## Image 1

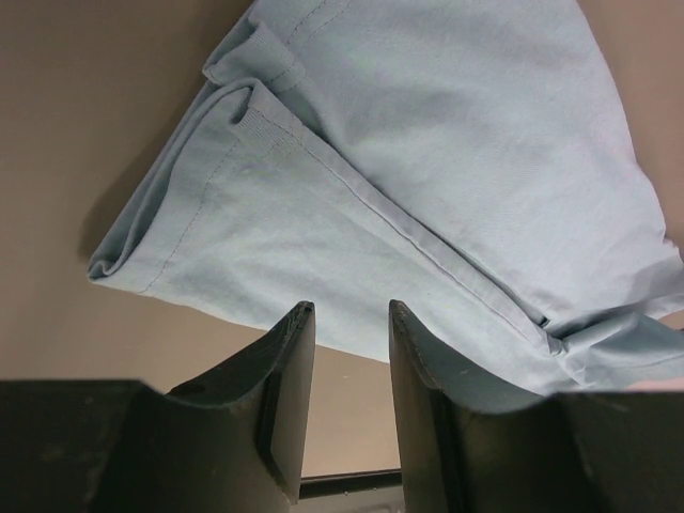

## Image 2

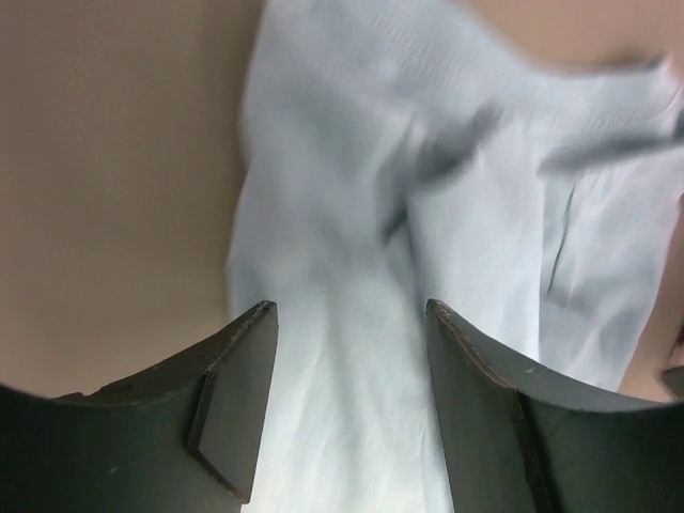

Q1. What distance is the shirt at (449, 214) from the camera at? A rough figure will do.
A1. 6 in

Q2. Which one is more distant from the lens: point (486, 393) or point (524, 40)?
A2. Point (524, 40)

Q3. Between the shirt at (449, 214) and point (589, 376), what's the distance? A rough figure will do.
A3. 6 in

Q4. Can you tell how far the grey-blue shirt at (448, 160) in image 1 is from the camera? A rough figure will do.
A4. 9 in

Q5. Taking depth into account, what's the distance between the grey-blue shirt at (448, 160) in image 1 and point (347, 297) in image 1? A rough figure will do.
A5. 4 in

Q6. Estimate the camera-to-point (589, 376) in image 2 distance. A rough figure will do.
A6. 9 in

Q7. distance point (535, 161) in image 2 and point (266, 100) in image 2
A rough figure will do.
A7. 5 in

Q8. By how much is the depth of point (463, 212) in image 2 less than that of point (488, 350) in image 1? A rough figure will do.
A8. 9 in

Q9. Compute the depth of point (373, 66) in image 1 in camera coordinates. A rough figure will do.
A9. 7 in

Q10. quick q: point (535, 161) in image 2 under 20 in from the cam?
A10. Yep

